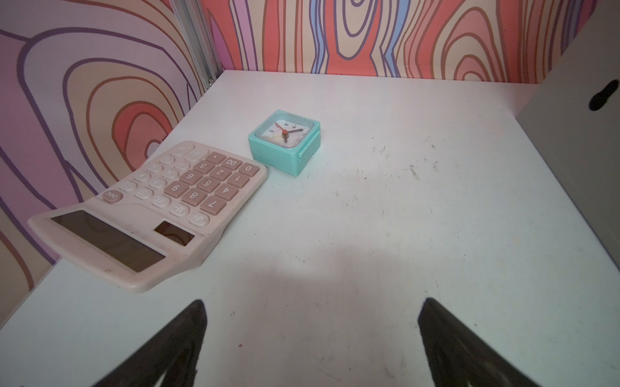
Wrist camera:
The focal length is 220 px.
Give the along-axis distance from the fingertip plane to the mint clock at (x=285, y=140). Roughly 0.165 metres.
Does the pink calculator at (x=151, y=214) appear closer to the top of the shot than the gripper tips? Yes.
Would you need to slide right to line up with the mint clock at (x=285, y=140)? No.
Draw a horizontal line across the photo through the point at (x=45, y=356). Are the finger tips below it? No.
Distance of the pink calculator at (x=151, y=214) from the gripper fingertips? Roughly 0.159 metres.
